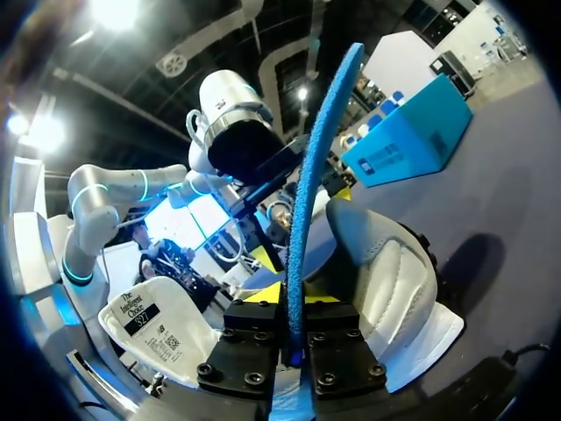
- depth reading for pixel (304,298) (cm): 9.0
- depth reading for pixel (436,154) (cm): 25.3
- depth reading for pixel (382,151) (cm): 38.5
- depth reading for pixel (310,74) (cm): 506.5
